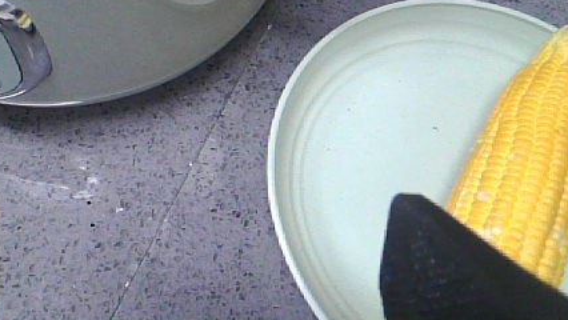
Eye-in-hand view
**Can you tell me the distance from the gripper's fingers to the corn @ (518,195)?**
That's about 8.1in.

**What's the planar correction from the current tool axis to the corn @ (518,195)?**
The in-plane displacement from the gripper axis to the corn @ (518,195) amounts to 5.3in right and 2.9in down.

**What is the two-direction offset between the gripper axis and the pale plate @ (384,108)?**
It's 3.8in right and 2.6in down in the gripper's frame.

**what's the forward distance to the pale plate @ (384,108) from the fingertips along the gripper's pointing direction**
Estimated 8.0in.

